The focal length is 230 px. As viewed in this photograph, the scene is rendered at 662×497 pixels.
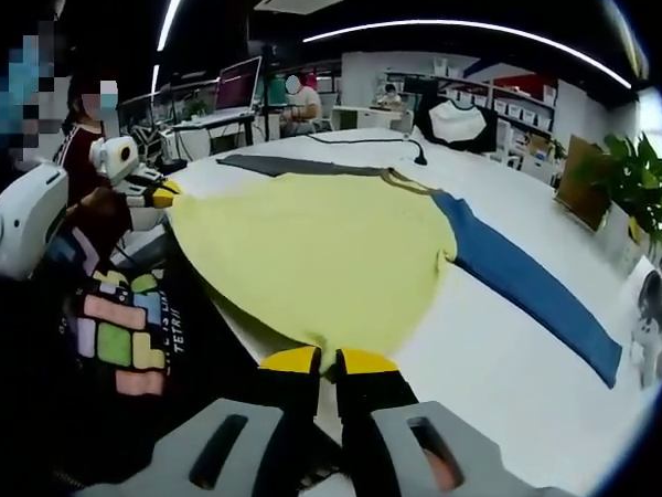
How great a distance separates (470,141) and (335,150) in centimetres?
75.1

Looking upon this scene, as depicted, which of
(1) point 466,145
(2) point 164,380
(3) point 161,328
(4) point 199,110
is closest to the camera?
(2) point 164,380

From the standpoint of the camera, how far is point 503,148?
5.410ft

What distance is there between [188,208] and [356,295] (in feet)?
0.826

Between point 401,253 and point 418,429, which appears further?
point 401,253

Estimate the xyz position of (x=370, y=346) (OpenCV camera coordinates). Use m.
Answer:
(0.029, 0.072, 0.160)

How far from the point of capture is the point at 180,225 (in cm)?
24.5

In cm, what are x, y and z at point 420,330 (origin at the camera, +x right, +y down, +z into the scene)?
(7.5, 6.9, 17.5)

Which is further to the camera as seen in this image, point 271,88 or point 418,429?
point 271,88

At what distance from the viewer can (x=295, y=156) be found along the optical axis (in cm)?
59.5

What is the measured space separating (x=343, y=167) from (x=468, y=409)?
1.649 ft

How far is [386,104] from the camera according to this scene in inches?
149.94

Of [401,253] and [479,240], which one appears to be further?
[479,240]

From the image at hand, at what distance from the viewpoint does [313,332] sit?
147mm

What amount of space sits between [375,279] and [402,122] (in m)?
4.197

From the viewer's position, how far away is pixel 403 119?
3.536m

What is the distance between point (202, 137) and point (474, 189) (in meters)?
2.205

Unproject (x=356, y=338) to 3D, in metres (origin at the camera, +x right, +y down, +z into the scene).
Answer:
(0.019, 0.064, 0.158)

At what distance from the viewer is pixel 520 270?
0.755ft

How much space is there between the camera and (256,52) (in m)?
1.518

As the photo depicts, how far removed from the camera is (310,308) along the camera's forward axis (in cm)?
17.0

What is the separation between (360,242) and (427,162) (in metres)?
0.449

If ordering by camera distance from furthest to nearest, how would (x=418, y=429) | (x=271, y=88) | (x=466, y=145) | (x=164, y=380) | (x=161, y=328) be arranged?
(x=271, y=88)
(x=466, y=145)
(x=161, y=328)
(x=164, y=380)
(x=418, y=429)
